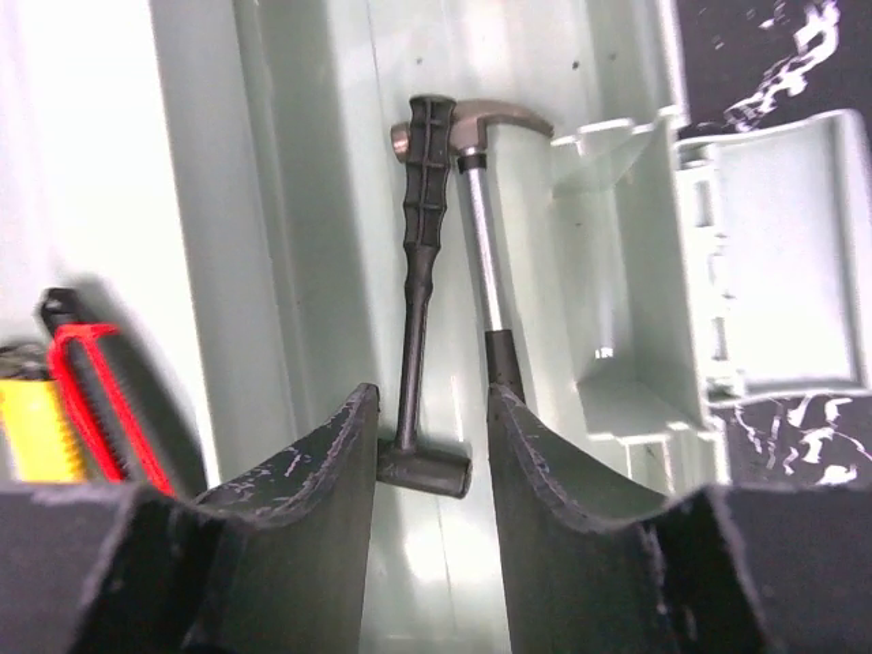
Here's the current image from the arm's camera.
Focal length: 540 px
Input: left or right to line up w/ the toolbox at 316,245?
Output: left
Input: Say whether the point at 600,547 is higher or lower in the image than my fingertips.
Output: lower
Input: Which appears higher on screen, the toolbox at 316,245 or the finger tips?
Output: the toolbox at 316,245
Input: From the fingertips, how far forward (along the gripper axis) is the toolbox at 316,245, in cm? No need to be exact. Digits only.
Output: 15
